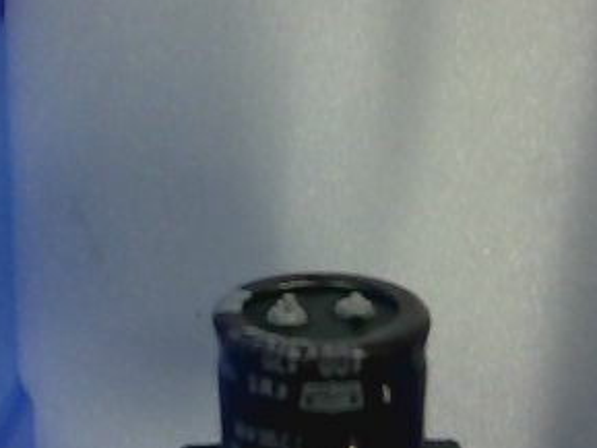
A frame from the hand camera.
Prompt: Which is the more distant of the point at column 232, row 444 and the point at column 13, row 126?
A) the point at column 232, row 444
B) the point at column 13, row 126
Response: B

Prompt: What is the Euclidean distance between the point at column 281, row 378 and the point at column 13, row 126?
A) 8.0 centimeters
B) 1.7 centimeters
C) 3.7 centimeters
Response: A

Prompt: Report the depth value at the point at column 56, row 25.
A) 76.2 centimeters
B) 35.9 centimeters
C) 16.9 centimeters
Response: C

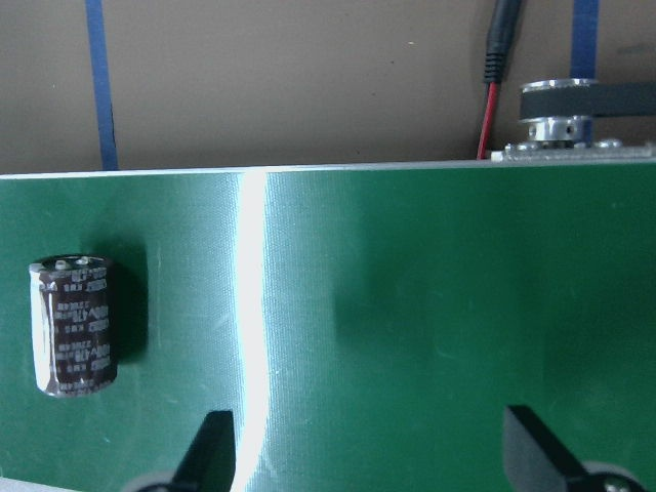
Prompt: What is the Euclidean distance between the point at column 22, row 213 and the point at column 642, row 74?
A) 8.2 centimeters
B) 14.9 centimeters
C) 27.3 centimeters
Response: C

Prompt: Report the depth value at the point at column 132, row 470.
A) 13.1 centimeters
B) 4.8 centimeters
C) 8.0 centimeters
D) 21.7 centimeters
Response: D

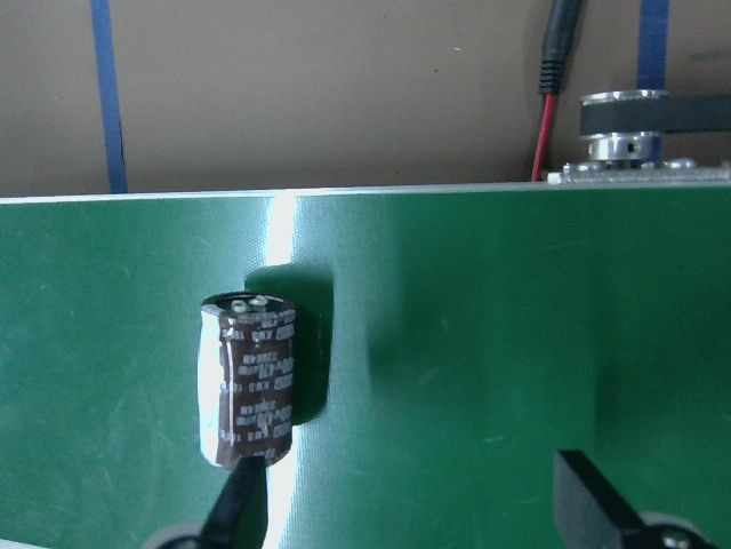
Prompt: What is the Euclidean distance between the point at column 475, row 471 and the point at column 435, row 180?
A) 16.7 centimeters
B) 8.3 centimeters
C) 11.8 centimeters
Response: C

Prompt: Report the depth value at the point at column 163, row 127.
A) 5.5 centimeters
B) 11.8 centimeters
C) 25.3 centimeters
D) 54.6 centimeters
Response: C

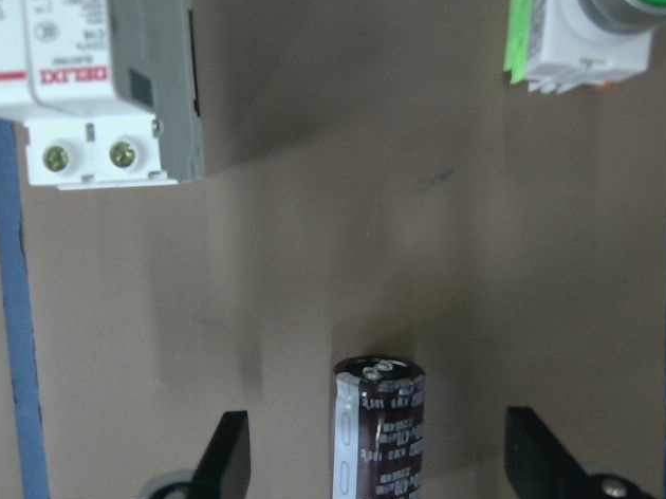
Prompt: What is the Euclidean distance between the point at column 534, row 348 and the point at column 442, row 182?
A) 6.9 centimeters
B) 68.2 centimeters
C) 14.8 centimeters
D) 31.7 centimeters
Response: A

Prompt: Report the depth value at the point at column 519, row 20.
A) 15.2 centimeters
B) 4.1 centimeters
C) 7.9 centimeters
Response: A

